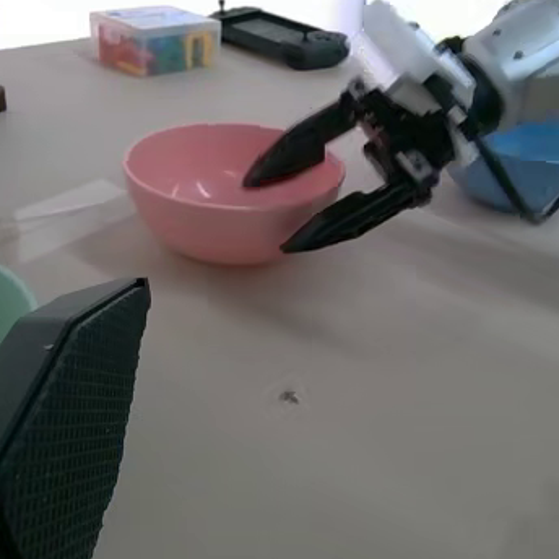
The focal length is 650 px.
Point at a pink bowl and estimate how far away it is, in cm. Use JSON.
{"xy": [187, 169], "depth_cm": 42.7}
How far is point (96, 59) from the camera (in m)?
0.76
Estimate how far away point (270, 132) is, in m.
0.43
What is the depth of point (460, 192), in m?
0.50
